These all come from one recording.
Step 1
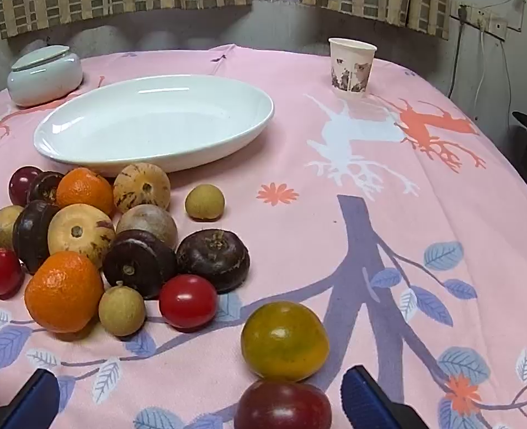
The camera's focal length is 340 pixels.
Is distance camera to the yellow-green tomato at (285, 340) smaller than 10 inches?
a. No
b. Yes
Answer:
b
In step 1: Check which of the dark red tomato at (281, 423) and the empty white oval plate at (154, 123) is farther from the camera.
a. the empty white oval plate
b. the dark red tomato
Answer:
a
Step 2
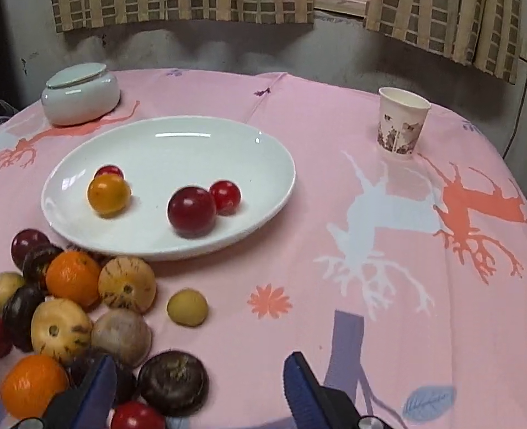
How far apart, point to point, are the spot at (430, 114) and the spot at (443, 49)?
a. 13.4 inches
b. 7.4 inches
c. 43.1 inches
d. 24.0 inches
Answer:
a
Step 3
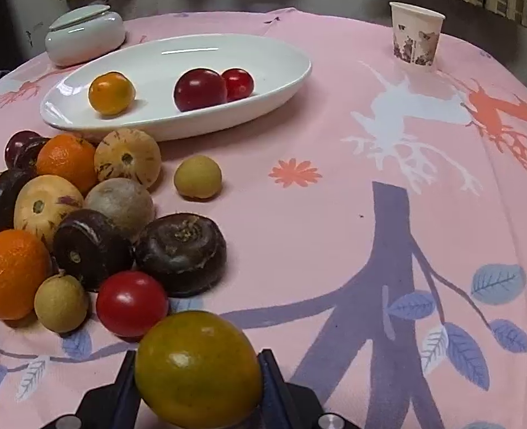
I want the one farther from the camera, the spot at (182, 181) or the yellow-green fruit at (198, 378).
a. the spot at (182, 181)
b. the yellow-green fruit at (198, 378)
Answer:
a
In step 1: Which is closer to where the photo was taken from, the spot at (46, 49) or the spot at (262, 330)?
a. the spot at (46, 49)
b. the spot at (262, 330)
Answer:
b
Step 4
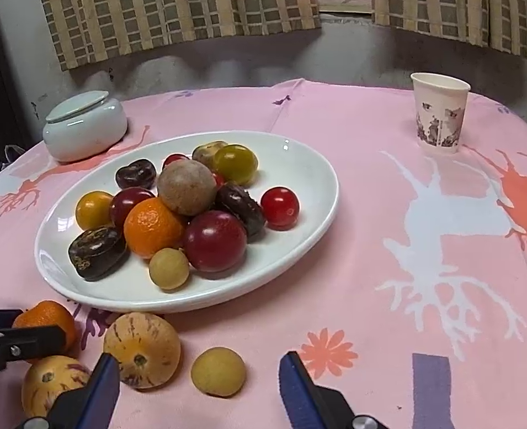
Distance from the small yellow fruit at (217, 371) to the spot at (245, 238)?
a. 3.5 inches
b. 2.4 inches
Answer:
a
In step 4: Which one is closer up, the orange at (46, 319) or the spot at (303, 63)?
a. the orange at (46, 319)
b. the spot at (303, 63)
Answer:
a
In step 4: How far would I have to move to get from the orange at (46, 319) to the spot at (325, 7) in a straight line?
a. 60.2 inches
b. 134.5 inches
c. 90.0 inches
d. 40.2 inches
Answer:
d
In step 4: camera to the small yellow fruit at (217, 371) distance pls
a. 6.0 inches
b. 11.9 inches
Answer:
a
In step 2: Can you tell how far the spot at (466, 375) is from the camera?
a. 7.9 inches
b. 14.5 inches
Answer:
a
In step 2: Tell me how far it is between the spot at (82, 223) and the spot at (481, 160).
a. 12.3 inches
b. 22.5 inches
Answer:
b
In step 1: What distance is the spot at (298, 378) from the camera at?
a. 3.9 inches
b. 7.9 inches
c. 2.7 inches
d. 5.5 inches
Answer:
d
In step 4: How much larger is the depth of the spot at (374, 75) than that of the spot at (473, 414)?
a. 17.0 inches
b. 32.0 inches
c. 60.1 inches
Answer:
b
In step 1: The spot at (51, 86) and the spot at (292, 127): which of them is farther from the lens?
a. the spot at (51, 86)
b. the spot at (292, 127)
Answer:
a
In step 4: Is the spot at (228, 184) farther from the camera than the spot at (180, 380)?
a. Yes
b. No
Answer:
a
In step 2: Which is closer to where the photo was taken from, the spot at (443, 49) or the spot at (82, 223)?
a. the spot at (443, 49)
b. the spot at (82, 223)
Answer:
b
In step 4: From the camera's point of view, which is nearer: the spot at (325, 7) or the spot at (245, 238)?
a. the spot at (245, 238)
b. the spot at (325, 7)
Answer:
a
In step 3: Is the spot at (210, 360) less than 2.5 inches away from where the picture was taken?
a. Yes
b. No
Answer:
b
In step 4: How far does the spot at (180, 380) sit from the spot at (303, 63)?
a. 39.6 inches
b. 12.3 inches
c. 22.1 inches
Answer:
a
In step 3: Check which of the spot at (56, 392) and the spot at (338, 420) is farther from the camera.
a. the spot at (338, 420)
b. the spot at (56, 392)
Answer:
b
